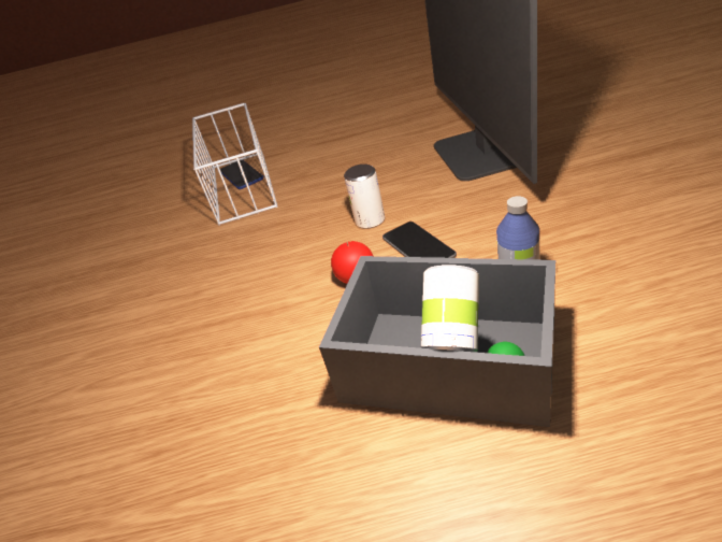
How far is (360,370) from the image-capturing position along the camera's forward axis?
29.50 inches

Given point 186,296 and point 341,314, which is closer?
point 341,314

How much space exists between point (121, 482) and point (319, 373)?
1.042 feet

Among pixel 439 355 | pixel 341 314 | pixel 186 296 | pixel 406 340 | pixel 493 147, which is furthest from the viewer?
pixel 493 147

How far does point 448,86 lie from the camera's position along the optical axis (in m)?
1.387

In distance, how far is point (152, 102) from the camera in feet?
7.036

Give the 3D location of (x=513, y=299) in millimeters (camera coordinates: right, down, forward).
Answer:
(234, 44, 836)

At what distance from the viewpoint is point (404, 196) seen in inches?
48.57

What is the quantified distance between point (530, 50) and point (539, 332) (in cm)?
45.7

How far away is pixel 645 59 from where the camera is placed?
5.101 ft

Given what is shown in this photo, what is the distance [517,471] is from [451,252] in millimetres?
454

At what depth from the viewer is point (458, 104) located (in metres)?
1.352

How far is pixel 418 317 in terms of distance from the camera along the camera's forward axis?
91.6 cm

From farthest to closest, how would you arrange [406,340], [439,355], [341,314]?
[406,340] > [341,314] > [439,355]

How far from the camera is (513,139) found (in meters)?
1.063

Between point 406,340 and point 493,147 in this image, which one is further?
point 493,147

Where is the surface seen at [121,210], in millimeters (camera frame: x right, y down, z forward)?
(-632, -161, 1461)

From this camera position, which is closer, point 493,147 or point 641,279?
point 641,279

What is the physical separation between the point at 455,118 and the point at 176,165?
0.818 meters

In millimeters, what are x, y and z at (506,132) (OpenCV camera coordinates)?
(291, -276, 1087)

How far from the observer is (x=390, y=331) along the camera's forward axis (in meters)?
0.904

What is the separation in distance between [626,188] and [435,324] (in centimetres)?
63.2

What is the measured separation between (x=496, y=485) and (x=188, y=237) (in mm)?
905
